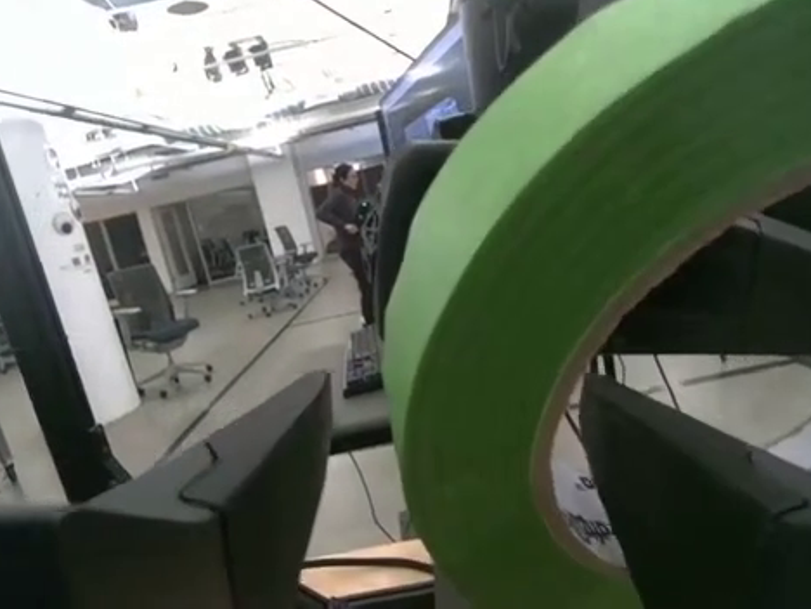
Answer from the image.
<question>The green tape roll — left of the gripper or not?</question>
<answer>no</answer>
